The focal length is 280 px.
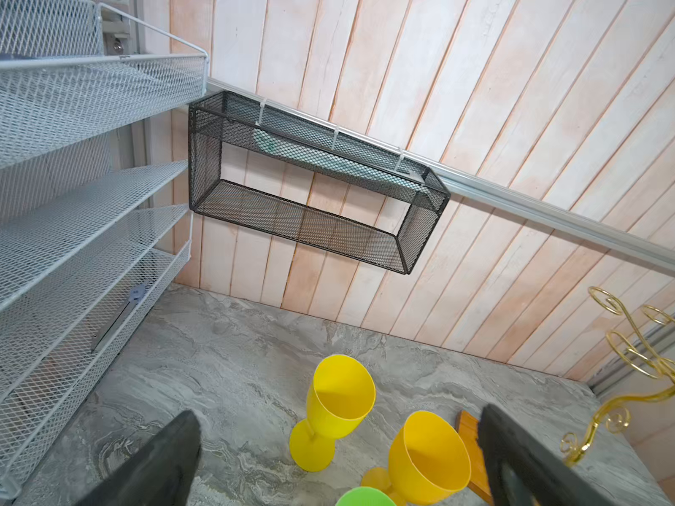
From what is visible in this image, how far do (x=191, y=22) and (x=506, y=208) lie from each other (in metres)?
0.556

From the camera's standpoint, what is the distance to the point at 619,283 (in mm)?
640

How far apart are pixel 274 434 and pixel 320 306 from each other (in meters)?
0.282

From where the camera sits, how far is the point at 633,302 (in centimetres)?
66.4

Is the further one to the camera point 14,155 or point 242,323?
point 242,323

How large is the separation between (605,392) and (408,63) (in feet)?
3.139

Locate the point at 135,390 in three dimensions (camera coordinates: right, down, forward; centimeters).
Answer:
(-31.1, 19.8, 43.2)

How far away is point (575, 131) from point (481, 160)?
5.98 inches

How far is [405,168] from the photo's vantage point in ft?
1.456

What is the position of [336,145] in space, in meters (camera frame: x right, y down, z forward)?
(-0.002, -0.154, 0.440)

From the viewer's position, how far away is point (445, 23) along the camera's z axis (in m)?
0.411

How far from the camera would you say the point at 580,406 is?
70.6 cm

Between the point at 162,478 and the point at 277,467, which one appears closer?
the point at 162,478

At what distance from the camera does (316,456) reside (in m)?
0.434

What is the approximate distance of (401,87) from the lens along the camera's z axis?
1.476 feet

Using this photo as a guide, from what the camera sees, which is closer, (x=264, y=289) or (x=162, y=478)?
(x=162, y=478)

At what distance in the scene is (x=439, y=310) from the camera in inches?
26.89

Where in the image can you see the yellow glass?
[338, 394]
